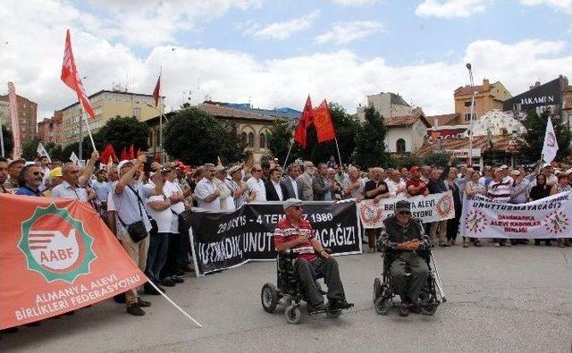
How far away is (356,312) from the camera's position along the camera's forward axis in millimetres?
6648

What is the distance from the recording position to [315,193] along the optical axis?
1212 cm

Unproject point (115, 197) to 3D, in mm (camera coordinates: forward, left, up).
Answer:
(7000, 2150, -260)

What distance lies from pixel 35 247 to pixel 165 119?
71523 mm

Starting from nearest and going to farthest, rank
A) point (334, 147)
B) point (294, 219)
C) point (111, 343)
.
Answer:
point (111, 343), point (294, 219), point (334, 147)

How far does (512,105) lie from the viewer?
76.2 metres

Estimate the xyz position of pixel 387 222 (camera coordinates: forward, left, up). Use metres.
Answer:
(6.86, -1.26, -0.58)

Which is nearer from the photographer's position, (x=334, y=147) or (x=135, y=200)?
(x=135, y=200)

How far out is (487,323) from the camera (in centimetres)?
609

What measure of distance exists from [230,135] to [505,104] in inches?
1685

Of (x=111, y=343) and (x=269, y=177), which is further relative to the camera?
(x=269, y=177)

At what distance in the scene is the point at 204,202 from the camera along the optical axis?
32.0 feet

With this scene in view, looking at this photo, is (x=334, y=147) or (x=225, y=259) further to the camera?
(x=334, y=147)

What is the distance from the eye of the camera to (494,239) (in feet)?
42.8

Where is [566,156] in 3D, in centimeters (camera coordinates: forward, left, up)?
(4338, -2192, 154)

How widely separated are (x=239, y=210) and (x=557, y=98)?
228 ft

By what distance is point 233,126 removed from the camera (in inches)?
2308

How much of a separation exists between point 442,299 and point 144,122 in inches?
2775

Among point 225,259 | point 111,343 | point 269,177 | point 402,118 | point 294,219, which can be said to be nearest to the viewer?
point 111,343

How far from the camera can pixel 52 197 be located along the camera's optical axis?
6.21 meters

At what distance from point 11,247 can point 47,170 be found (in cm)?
907

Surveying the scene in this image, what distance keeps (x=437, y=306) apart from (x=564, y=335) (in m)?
1.35

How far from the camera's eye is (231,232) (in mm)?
9820
